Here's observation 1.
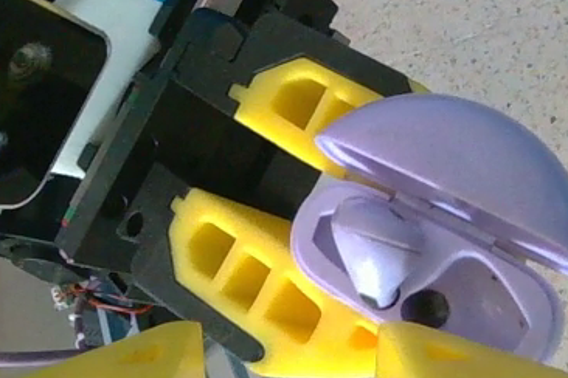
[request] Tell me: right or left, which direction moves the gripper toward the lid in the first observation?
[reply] Right.
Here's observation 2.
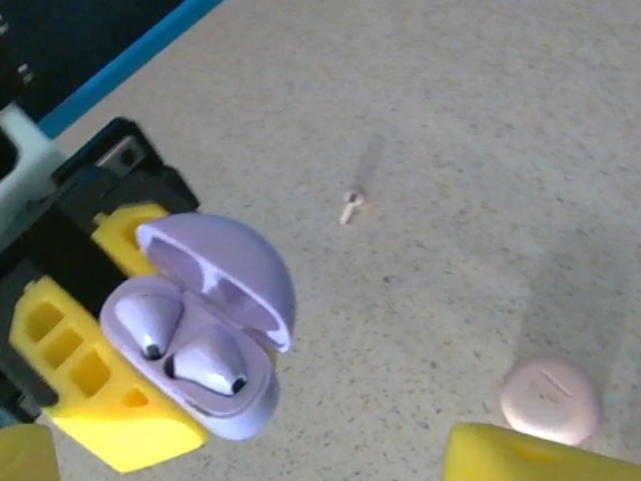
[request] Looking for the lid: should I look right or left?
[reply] Left.
